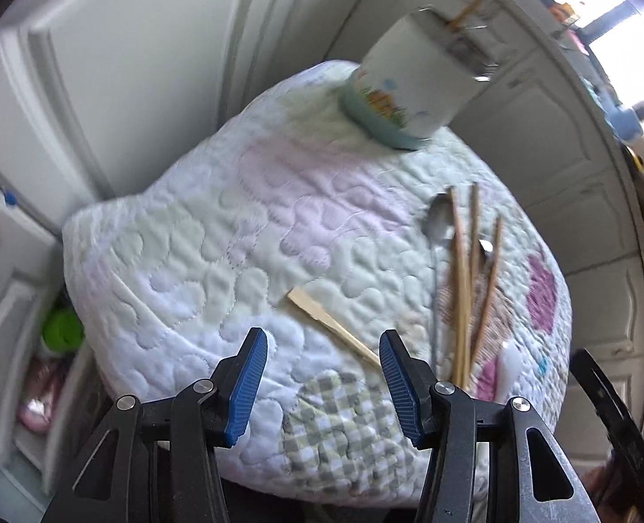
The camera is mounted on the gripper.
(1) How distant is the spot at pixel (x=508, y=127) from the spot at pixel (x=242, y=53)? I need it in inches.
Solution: 30.5
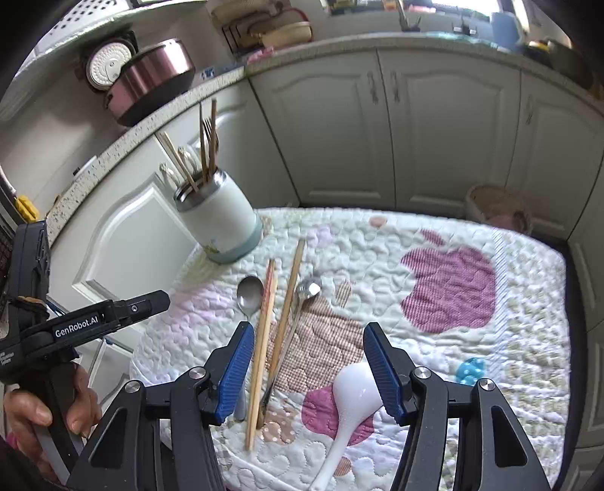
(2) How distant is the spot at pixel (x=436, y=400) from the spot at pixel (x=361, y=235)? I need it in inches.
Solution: 10.3
